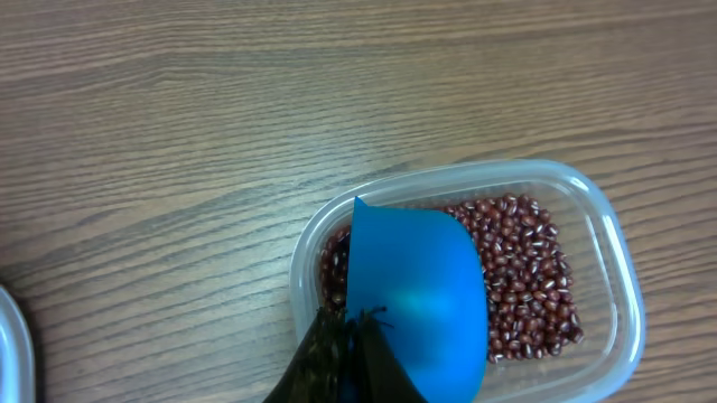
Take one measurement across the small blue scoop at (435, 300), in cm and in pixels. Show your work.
Real size ≈ 4.6 cm
Edge pixels: (347, 300), (485, 300)
Size in the image = 485 − 347 = 138 px
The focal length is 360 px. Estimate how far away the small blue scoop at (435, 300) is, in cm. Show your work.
Depth = focal length × real size ÷ size in the image = 360 × 4.6 ÷ 138 = 12.0 cm
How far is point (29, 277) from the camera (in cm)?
21.4
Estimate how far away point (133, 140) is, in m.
0.23
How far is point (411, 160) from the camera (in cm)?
24.9
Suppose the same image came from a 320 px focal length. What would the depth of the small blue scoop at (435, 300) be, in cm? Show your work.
Depth = focal length × real size ÷ size in the image = 320 × 4.6 ÷ 138 = 10.7 cm
